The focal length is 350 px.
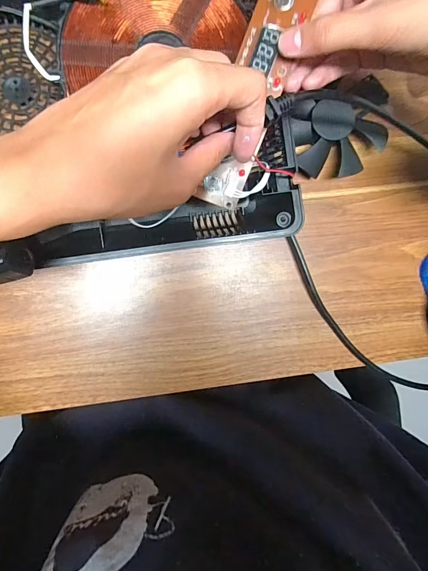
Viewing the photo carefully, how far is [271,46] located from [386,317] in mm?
272

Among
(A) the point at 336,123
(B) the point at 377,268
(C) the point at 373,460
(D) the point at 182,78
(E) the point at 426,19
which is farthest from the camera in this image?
(B) the point at 377,268

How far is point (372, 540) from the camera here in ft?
0.708

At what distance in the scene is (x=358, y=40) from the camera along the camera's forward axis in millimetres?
209

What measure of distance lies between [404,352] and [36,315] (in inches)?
14.30

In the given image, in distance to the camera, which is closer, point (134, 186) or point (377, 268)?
point (134, 186)

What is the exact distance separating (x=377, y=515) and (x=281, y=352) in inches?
5.82

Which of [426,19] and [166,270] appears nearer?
[426,19]

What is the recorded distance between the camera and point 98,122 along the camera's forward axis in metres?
0.147

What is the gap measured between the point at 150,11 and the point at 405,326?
14.53 inches

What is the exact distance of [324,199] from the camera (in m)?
0.344

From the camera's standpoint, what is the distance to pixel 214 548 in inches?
8.64

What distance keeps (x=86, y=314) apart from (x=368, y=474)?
0.831 ft

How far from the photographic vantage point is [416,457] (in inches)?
10.10

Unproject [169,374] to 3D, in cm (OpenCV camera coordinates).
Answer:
(-4.4, 8.3, 34.1)

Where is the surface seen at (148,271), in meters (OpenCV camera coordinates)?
(-0.063, -0.014, 0.327)

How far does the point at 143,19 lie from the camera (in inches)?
9.97

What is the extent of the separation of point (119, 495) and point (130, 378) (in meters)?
0.104

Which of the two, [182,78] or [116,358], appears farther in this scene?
[116,358]

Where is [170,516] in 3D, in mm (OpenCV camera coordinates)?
(-29, 145, 234)

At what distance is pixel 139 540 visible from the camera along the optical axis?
0.213 meters

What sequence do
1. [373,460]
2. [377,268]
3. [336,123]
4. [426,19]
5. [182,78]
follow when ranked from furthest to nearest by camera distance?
[377,268] → [336,123] → [373,460] → [426,19] → [182,78]

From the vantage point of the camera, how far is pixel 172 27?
25.7 centimetres
